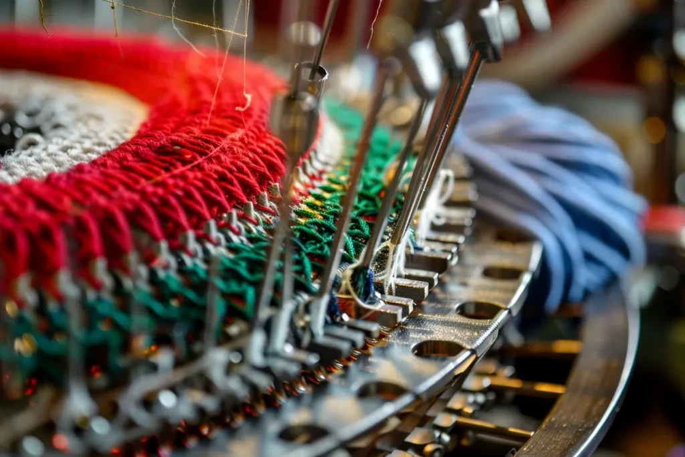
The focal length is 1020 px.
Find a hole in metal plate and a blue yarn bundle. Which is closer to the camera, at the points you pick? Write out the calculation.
Hole in metal plate: at (436, 348), depth ≈ 25.0 cm
Blue yarn bundle: at (553, 190), depth ≈ 33.7 cm
Depths: 25.0 < 33.7
Closer: hole in metal plate
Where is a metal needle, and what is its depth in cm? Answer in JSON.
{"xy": [350, 195], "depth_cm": 23.1}
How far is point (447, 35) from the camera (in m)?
0.230
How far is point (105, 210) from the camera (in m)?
0.225
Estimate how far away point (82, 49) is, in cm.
40.5
